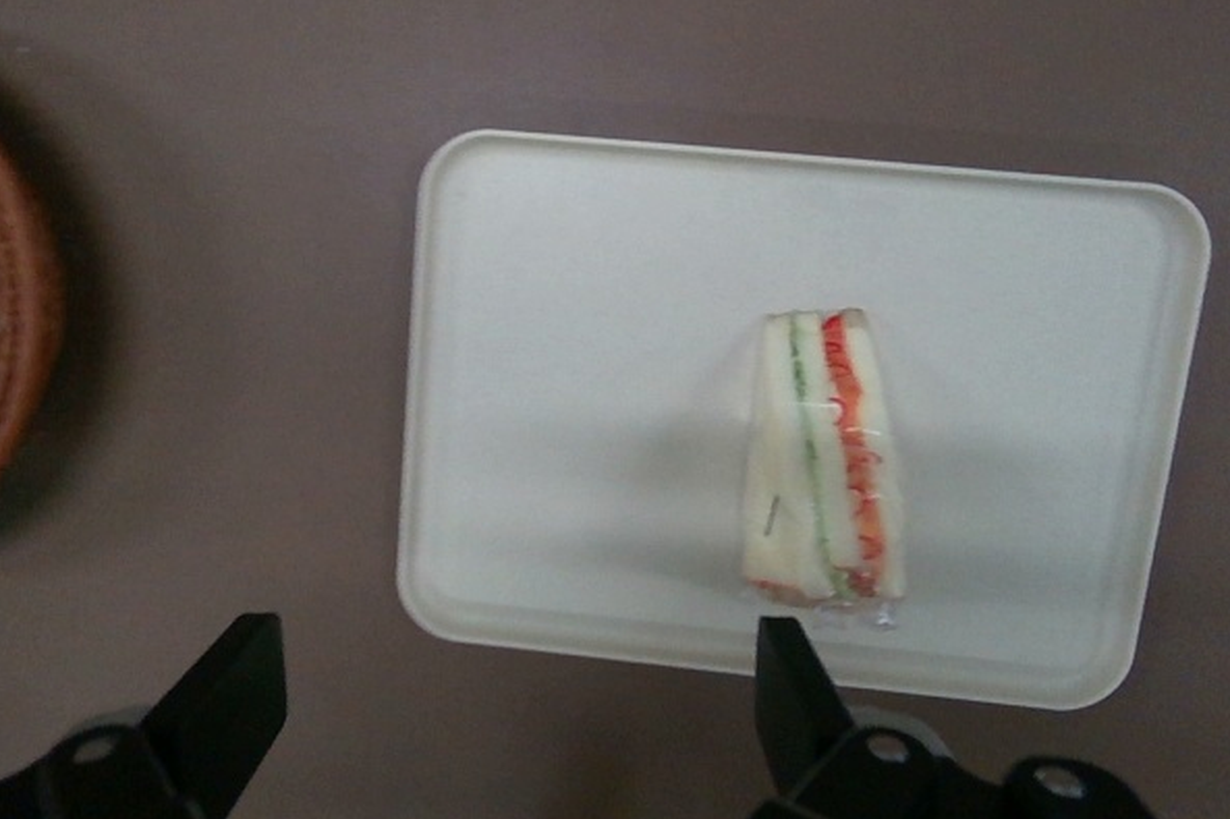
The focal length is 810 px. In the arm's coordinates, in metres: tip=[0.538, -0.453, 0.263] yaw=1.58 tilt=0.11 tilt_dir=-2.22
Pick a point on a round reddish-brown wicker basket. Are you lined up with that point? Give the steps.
Round reddish-brown wicker basket: at (3, 355)
Where the gripper would land: (601, 419)
Offset right in the image ≈ -0.279 m
Offset up in the image ≈ 0.038 m
Image right, in the arm's axes = (cos(yaw), sin(yaw)) = (cos(1.58), sin(1.58)) = (-0.009, 1.000)
Image up, in the arm's axes = (-sin(yaw), cos(yaw)) = (-1.000, -0.009)
Move = offset right · image right + offset up · image up = -0.279 · (-0.009, 1.000) + 0.038 · (-1.000, -0.009) = (-0.035, -0.279) m
Goal = tip + move = (0.538, -0.453) + (-0.035, -0.279) = (0.503, -0.732) m
Distance to move = √((-0.035)² + (-0.279)²) = 0.281 m
Lined up (within 0.02 m)? 0.281 ≥ 0.02, so no
